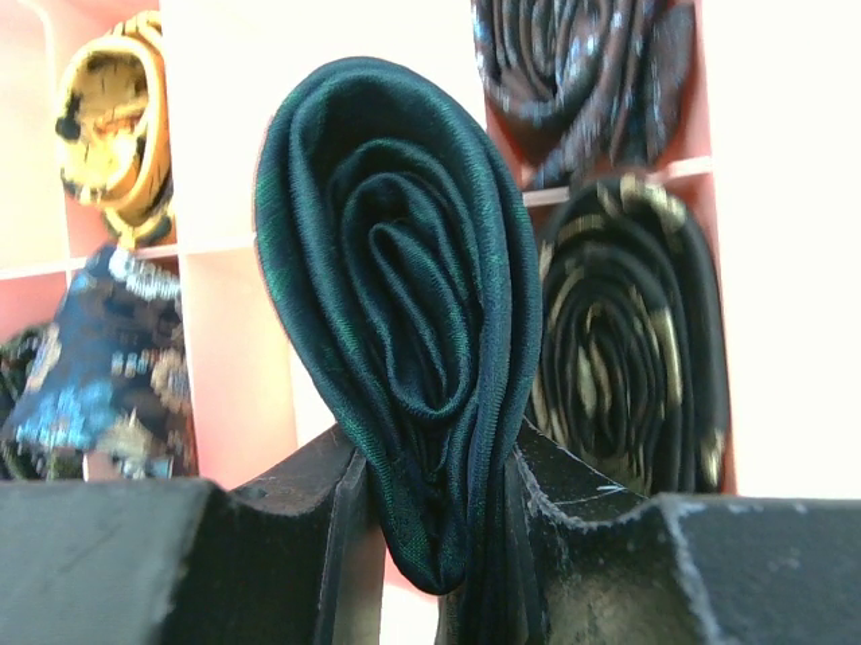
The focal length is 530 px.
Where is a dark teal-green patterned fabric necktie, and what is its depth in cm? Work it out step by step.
Position in the image: (398, 258)
Edge pixels: (314, 380), (536, 275)
Apparent span = √((536 − 314)² + (380 − 275)²) = 246 px
Real span ≈ 4.3 cm
Distance from the camera = focal length × real span ÷ apparent span = 530 × 4.3 ÷ 246 = 9.3 cm
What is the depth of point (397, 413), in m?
0.10
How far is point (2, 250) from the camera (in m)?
0.25
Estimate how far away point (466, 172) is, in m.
0.09
